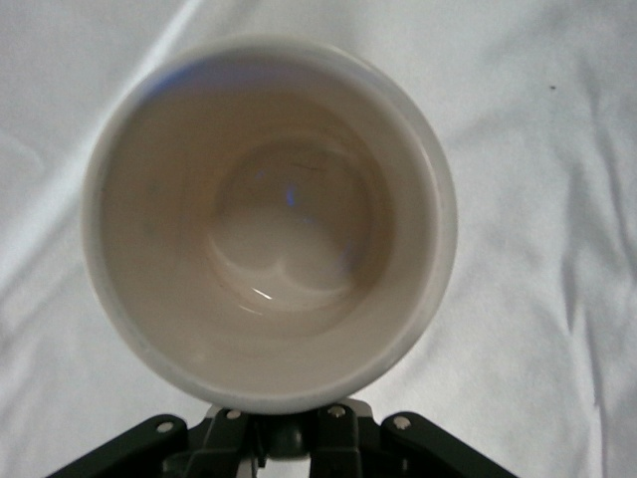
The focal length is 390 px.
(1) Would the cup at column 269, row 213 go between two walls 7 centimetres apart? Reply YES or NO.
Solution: NO.
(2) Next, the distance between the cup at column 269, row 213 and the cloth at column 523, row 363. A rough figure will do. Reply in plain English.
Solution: Best guess: 16 centimetres.
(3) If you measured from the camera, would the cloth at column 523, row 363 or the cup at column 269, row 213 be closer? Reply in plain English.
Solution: The nearer one is the cup.
